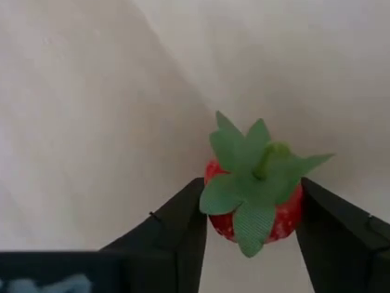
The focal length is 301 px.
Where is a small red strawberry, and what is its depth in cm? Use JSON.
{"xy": [253, 201], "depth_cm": 8.0}
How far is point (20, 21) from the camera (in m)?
0.112
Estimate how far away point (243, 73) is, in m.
0.105
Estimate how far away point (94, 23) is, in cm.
10.8
